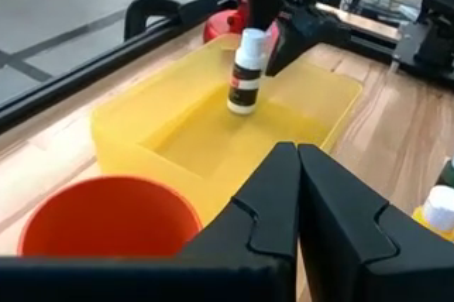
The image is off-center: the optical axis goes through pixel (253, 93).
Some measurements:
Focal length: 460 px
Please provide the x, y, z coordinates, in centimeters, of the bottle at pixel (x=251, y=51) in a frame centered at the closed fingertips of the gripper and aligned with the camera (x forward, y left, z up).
39.3, 1.1, 6.5
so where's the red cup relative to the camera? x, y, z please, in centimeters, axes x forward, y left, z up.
26.5, 7.9, -7.2
